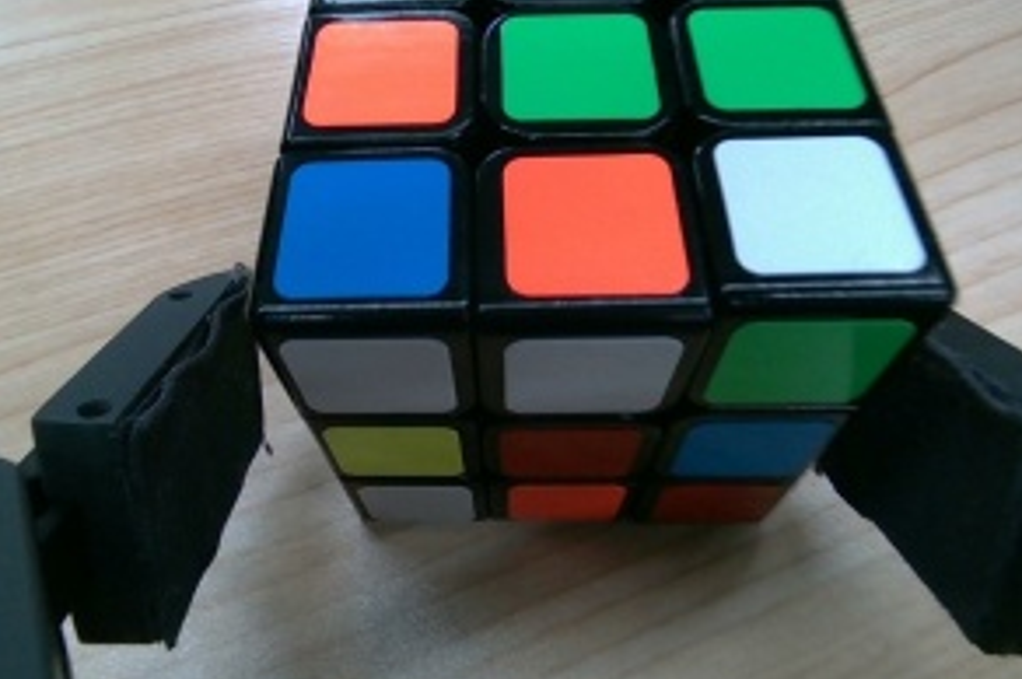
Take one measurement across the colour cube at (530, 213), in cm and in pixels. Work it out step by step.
Physical size ≈ 5.2 cm
Endpoints: (267, 213), (922, 213)
Apparent size = 922 − 267 = 655 px
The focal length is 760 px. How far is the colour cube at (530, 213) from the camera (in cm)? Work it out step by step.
Distance from the camera = focal length × physical size ÷ apparent size = 760 × 5.2 ÷ 655 = 6.0 cm
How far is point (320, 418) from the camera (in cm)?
7.1
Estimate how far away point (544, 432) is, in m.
0.072
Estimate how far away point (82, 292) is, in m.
0.132
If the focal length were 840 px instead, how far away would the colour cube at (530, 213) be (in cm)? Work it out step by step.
Distance from the camera = focal length × physical size ÷ apparent size = 840 × 5.2 ÷ 655 = 6.7 cm
